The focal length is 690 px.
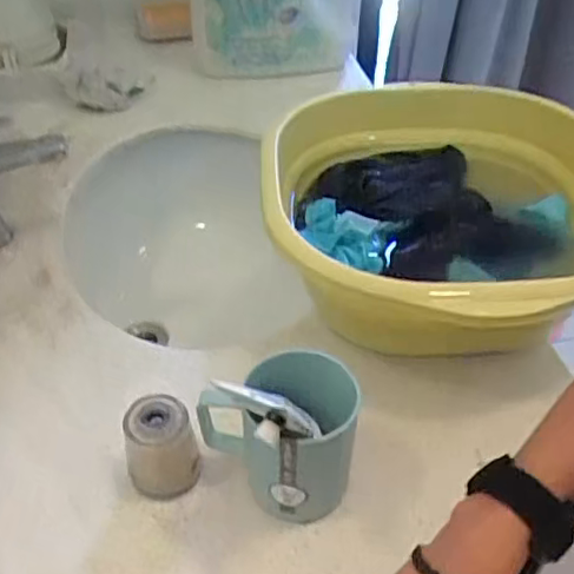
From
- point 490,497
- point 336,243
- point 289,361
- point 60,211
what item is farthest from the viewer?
point 60,211

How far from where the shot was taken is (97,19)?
43.47 inches

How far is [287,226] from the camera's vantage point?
538mm

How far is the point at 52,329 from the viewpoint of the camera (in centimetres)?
66.0

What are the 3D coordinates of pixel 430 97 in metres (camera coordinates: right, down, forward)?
(0.151, -0.200, 0.746)

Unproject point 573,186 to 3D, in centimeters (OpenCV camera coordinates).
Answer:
(32.1, -11.2, 79.5)

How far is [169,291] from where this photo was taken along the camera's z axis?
0.936 m

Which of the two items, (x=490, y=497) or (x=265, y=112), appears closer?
(x=490, y=497)

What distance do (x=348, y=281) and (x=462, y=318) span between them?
0.287 feet

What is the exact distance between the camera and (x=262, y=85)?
3.546 feet

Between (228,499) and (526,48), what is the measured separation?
4.573ft

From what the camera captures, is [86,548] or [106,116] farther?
[106,116]

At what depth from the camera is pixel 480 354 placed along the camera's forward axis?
2.022ft

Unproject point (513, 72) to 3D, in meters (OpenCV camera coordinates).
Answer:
(0.526, -0.498, 1.654)

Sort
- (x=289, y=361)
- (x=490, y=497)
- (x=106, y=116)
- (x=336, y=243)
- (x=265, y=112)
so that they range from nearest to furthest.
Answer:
(x=490, y=497)
(x=289, y=361)
(x=336, y=243)
(x=106, y=116)
(x=265, y=112)

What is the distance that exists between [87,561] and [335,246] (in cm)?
32.9

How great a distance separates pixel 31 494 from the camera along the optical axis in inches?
21.27

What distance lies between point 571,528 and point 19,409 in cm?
45.4

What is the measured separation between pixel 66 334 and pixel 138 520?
0.722 feet

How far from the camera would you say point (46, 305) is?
0.680 meters

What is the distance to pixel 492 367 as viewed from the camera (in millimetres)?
622

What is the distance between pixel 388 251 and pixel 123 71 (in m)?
0.578

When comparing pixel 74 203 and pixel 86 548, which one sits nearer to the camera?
pixel 86 548
